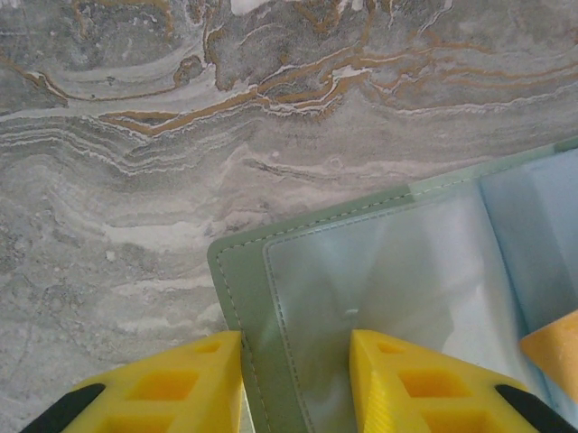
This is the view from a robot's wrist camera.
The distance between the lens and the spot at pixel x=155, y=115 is 100 mm.
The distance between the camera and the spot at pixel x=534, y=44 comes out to 106 mm.
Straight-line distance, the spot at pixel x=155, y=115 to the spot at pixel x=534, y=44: 114 mm.
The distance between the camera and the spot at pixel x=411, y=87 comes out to 103 mm.
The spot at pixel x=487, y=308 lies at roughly 96 mm from the camera.
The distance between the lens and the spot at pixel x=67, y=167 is 98 mm.
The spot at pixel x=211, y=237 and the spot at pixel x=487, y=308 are 78 mm apart.
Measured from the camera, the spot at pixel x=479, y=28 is 106 mm away.
